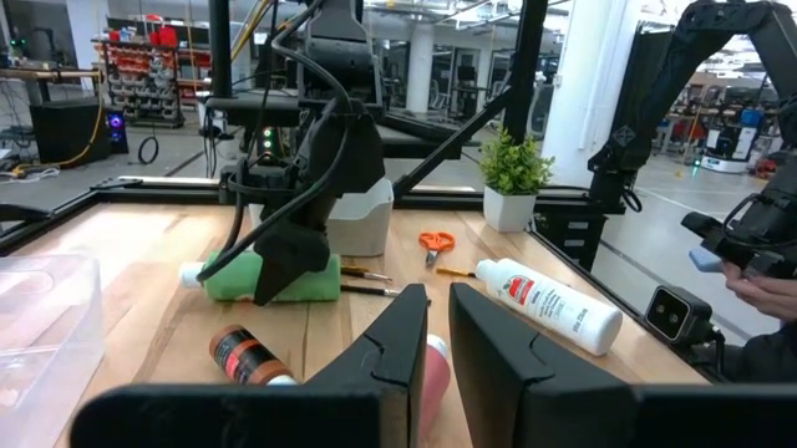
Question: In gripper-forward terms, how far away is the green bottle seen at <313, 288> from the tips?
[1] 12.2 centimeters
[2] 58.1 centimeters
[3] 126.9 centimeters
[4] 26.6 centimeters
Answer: [4] 26.6 centimeters

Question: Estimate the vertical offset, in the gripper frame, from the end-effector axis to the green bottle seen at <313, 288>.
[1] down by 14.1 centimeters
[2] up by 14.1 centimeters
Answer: [1] down by 14.1 centimeters

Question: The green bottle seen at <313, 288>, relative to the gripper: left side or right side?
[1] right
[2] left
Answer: [2] left

